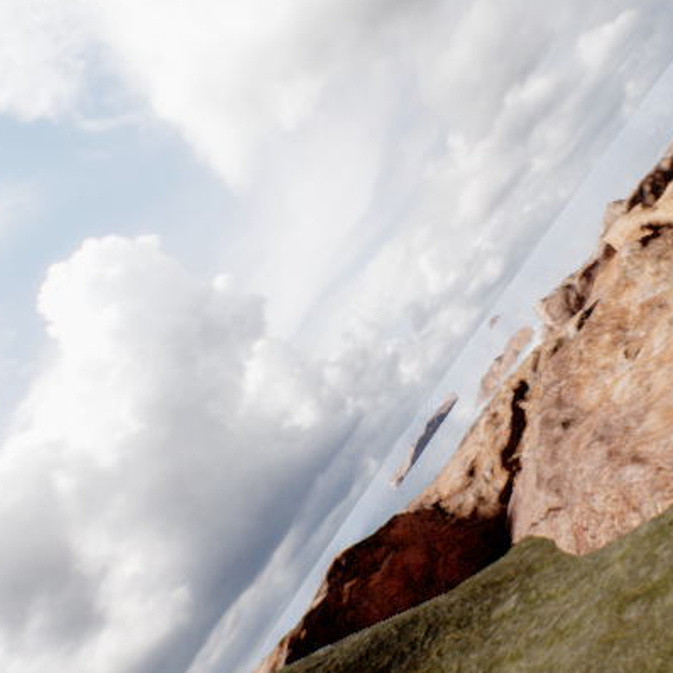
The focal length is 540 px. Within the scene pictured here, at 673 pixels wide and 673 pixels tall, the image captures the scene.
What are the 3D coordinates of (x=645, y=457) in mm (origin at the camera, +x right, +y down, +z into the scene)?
(10965, 4299, 17716)

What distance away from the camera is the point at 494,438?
5435 cm

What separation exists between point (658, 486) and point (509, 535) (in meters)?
23.7

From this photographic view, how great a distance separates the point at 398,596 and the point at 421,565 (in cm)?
371

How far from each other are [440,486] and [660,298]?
125 ft

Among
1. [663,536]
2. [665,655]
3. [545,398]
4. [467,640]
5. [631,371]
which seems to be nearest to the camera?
[665,655]

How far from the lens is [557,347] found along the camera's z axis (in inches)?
1942

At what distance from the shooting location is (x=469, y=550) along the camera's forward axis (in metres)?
39.1

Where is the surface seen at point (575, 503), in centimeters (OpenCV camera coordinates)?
(1011, 701, 2137)

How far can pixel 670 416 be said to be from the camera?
1876cm

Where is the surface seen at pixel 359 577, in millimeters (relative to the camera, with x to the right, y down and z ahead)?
(1849, 16773, 37362)

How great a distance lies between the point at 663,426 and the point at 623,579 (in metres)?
7.77

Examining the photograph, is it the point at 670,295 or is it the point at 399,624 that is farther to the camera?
the point at 670,295

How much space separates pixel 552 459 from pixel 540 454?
2.95m

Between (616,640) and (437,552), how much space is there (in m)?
30.1

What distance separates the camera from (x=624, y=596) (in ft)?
39.6

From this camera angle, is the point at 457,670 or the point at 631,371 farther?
the point at 631,371

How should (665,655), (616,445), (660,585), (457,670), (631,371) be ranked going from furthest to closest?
1. (631,371)
2. (616,445)
3. (457,670)
4. (660,585)
5. (665,655)

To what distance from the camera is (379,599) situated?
35.0 meters

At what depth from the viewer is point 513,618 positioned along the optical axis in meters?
18.6

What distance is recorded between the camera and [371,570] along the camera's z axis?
125 ft

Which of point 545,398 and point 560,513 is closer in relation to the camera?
point 560,513

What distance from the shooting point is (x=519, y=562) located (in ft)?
79.7
